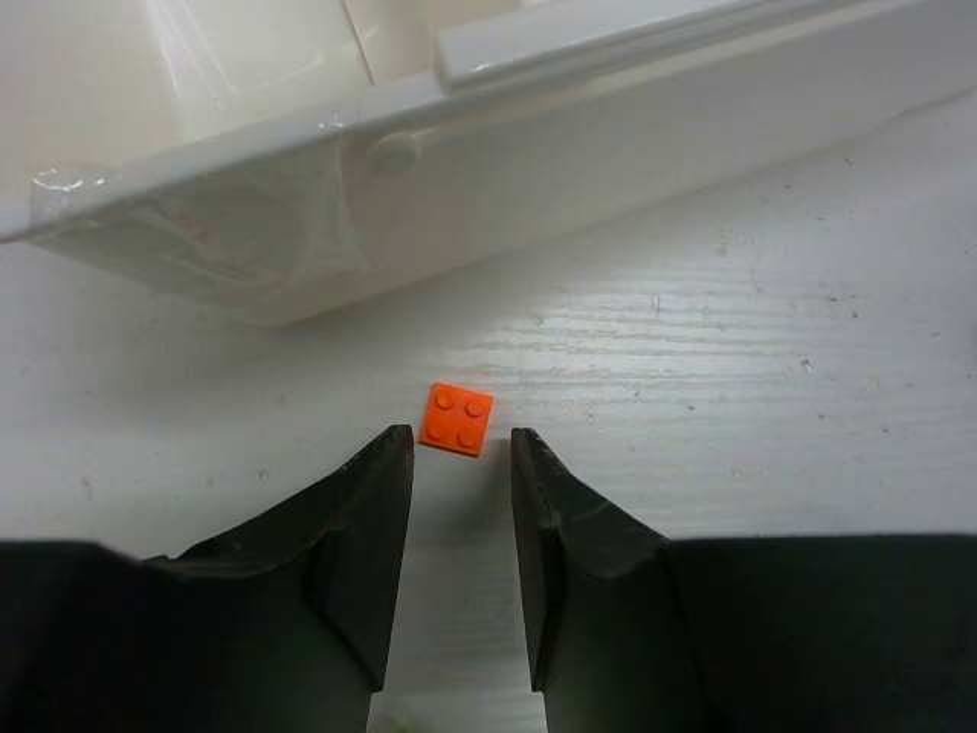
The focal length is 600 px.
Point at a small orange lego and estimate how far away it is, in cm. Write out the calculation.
Pixel: (455, 417)
Edge pixels: (448, 451), (464, 386)
Size in pixels = sqrt((464 - 448)^2 + (451 - 386)^2) = 67 px
Physical size: about 1.7 cm
Depth = focal length * physical size / size in pixels = 600 * 1.7 / 67 = 15.2 cm
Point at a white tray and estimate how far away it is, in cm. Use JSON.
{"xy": [550, 170], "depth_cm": 10.9}
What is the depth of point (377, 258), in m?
0.124
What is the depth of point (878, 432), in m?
0.165
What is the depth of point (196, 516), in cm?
14.8
